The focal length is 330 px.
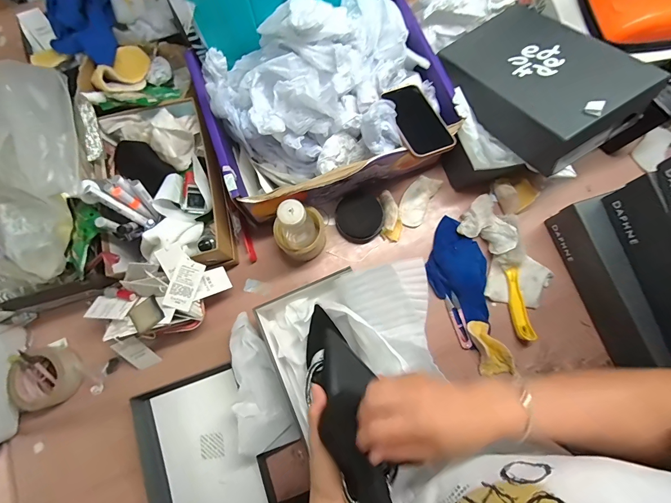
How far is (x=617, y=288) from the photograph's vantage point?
21.10 inches

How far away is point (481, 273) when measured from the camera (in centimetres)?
62.0

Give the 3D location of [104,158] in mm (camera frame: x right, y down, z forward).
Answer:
(-413, -166, 593)

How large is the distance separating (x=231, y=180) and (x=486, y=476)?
0.482 m

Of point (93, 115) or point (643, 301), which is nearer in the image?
point (643, 301)

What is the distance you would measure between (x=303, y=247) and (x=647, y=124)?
663 millimetres

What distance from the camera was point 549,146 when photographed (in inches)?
20.20

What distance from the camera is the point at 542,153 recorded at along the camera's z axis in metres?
0.536

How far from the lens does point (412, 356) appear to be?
0.469 m

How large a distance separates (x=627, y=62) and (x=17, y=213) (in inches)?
36.91

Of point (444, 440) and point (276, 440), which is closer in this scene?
point (444, 440)

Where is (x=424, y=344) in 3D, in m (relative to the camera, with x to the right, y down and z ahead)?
(0.126, 0.131, 0.466)

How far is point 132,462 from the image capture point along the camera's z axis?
22.26 inches

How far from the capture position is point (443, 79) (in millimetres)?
547

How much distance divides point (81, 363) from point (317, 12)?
0.709 metres

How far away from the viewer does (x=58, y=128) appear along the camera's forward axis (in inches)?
19.90

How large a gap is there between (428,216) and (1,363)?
31.41 inches

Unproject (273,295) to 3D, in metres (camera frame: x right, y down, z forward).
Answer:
(-0.119, 0.084, 0.634)

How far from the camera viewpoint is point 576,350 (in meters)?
0.591

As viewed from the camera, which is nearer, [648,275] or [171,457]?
[648,275]

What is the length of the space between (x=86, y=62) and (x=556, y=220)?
0.914 m

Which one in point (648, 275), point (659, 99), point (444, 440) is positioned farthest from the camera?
point (659, 99)

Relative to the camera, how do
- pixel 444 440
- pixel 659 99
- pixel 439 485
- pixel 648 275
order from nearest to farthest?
pixel 444 440
pixel 439 485
pixel 648 275
pixel 659 99
